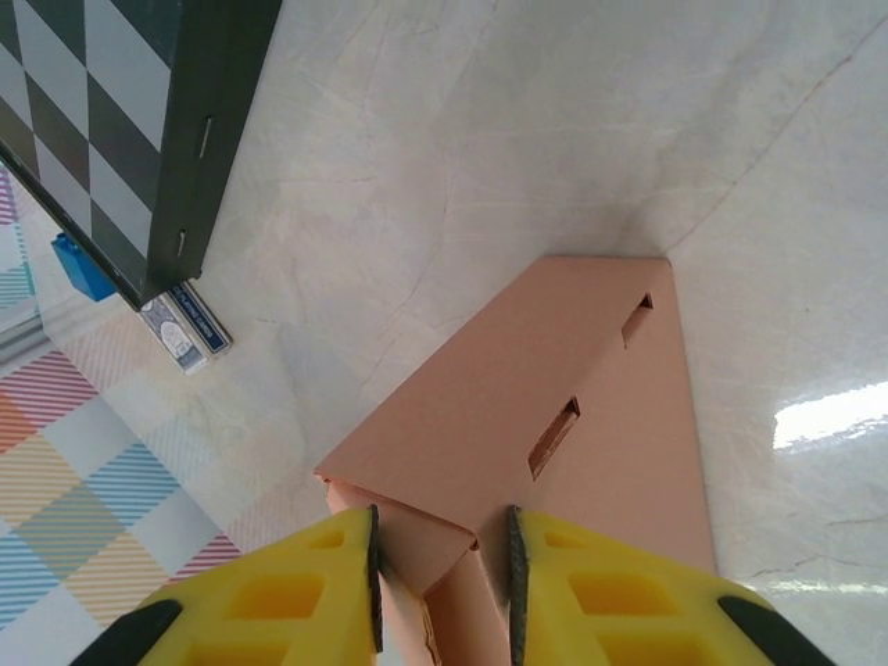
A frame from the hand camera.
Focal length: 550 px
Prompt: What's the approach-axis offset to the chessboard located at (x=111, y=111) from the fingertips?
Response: 15.0 centimeters along the approach axis.

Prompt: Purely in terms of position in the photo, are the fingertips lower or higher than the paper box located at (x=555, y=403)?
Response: In the photo, the fingertips appear lower than the paper box located at (x=555, y=403).

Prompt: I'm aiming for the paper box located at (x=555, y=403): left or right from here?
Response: I'd say right.

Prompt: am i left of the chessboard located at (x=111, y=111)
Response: nope

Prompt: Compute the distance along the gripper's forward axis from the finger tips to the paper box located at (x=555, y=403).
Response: 2.3 centimeters forward.

